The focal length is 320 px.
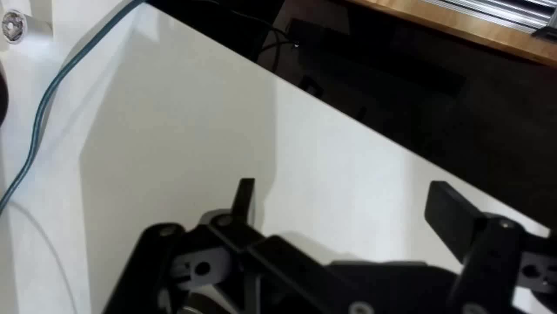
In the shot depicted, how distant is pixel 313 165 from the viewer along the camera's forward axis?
417mm

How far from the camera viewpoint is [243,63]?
42.5cm

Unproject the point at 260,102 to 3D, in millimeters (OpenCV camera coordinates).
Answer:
(-27, -74, 425)

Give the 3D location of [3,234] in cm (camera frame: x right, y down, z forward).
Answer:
(-49.8, 13.6, 57.3)

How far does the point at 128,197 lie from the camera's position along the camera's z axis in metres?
0.497

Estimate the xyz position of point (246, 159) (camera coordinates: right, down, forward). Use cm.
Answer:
(-4.8, 0.2, 44.0)

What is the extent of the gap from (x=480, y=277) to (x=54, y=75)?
61.1 centimetres

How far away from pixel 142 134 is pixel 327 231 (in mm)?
304

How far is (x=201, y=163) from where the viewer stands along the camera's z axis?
459 mm

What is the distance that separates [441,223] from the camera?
0.147 m

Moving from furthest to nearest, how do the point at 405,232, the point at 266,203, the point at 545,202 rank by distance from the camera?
the point at 545,202 > the point at 266,203 > the point at 405,232

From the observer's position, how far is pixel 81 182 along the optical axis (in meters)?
0.516

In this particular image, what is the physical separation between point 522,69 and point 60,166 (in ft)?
4.436

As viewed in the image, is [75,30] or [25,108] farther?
[25,108]

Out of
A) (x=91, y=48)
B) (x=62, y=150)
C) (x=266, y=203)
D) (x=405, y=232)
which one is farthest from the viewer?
(x=62, y=150)

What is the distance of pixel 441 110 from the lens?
1160 millimetres

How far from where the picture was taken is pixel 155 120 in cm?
47.0

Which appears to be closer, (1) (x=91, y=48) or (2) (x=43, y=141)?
(1) (x=91, y=48)

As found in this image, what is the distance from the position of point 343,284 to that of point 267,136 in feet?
1.173

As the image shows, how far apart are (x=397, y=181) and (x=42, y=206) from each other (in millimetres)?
570

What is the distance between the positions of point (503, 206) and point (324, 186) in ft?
0.669

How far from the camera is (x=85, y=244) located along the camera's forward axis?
1.734 ft

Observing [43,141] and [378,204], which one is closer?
[378,204]
